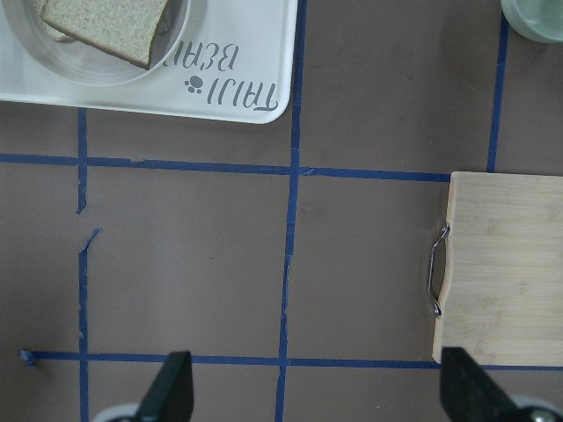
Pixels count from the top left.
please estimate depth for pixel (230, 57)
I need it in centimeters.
It's 46.1 cm away.

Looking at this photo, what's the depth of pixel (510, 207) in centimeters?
Roughly 47.9 cm.

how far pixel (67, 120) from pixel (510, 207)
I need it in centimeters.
The distance is about 52.1 cm.

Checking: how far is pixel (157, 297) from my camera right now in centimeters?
The depth is 49.1 cm.

